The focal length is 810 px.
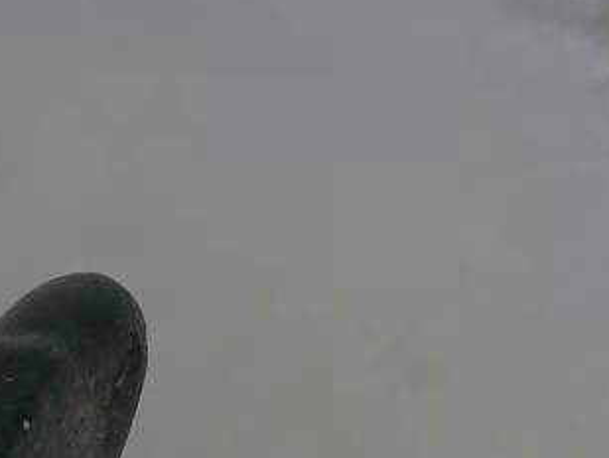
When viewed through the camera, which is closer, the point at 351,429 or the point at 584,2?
the point at 584,2

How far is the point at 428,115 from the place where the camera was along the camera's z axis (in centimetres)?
22.9

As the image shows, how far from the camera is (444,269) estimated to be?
25.4 centimetres

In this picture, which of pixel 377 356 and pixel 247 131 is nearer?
pixel 247 131

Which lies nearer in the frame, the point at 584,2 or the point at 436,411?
the point at 584,2

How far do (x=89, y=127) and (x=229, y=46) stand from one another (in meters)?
0.051

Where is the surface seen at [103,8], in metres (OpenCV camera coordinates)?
(-0.055, -0.060, 0.225)

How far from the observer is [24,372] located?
72mm

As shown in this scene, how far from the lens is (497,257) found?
24.9cm

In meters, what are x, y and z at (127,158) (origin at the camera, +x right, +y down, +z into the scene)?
(-0.053, -0.021, 0.247)

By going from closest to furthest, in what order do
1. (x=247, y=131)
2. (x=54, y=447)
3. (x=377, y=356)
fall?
(x=54, y=447)
(x=247, y=131)
(x=377, y=356)

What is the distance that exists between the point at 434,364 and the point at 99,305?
0.642 ft

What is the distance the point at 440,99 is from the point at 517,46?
0.025m

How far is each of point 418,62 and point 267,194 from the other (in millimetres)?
61

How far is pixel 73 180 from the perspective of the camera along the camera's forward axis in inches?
9.96

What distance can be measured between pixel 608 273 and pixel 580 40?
0.076m

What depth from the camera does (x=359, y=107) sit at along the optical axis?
0.230 m

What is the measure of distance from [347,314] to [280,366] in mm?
33

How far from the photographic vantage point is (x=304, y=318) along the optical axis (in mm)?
270

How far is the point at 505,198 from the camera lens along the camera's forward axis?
239mm

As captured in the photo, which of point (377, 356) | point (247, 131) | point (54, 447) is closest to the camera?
point (54, 447)

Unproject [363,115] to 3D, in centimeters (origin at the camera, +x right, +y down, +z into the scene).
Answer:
(1.7, -3.2, 23.1)

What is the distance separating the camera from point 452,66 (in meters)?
0.221
